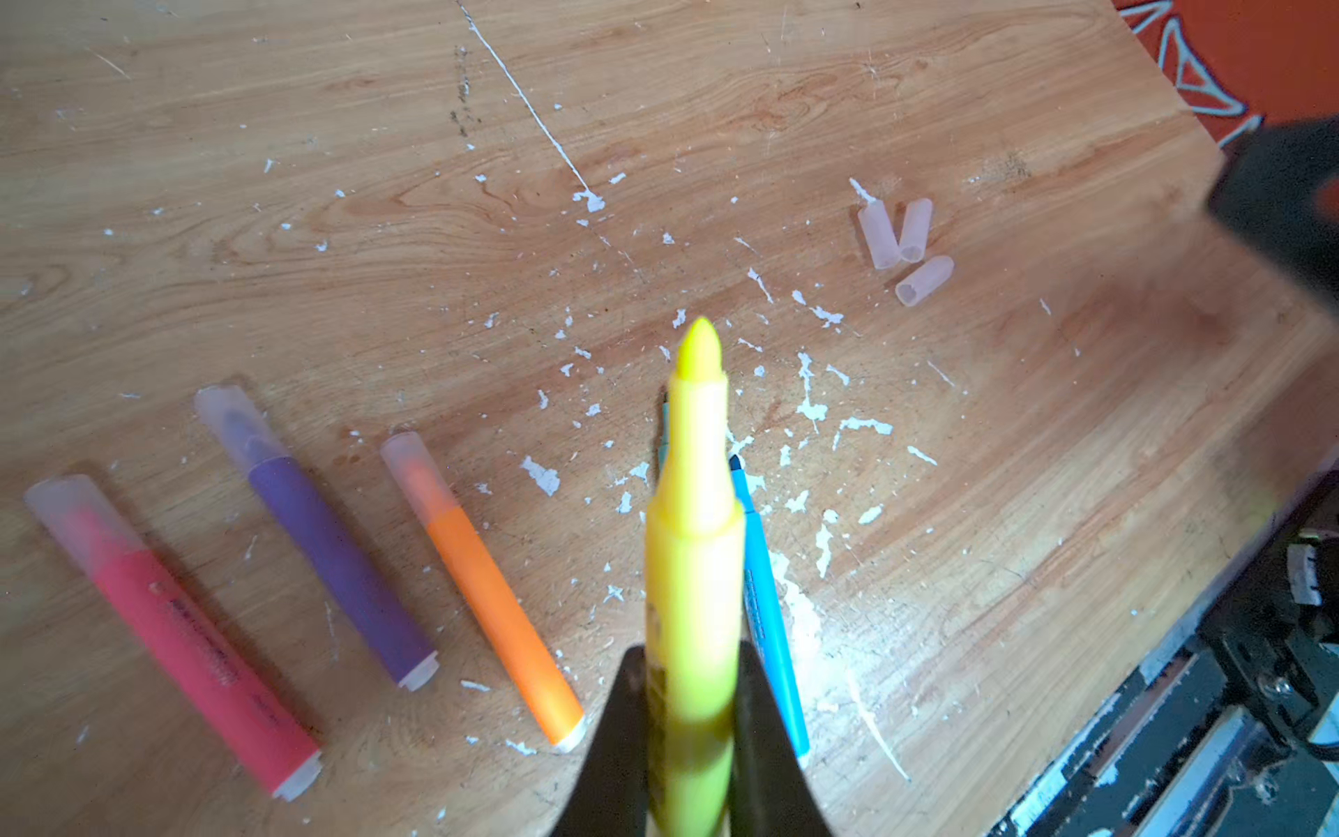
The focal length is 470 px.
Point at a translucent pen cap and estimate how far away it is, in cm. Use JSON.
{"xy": [225, 408], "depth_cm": 18.1}
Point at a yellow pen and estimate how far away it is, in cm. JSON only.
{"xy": [694, 515], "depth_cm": 5.9}
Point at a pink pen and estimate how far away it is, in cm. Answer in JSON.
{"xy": [272, 745], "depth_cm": 15.6}
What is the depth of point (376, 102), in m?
0.240
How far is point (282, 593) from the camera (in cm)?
17.7
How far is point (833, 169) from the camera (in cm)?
30.1
